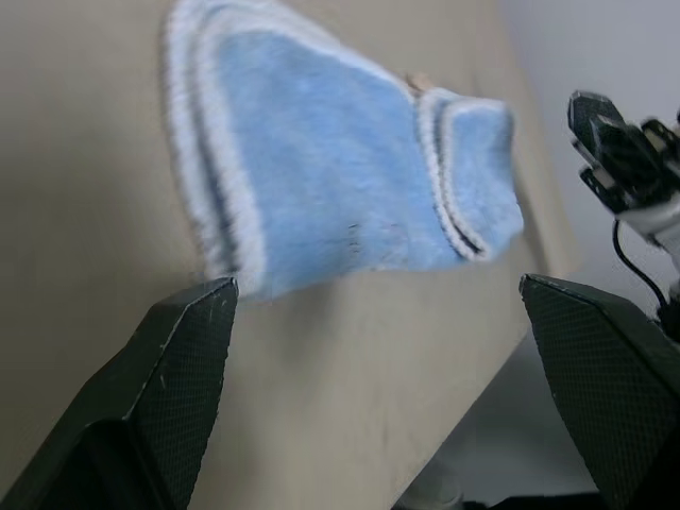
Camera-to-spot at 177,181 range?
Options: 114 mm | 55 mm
114 mm
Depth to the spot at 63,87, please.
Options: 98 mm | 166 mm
98 mm
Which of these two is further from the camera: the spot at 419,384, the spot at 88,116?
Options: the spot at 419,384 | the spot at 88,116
the spot at 419,384
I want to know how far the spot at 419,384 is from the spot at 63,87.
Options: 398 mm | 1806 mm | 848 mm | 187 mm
187 mm
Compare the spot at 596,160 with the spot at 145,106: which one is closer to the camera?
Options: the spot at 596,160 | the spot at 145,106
the spot at 145,106
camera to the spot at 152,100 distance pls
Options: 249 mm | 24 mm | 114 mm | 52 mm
114 mm
